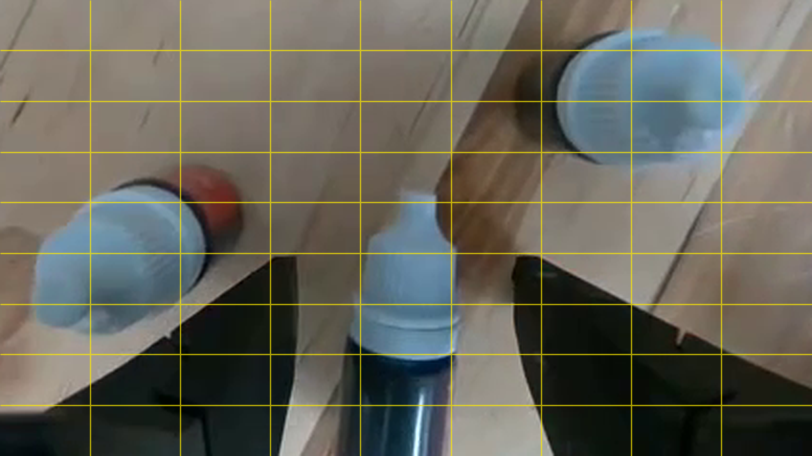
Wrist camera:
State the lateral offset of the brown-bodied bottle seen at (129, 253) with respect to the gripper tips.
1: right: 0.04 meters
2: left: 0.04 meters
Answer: 2
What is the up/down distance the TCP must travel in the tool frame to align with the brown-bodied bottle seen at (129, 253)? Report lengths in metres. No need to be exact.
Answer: up: 0.02 meters
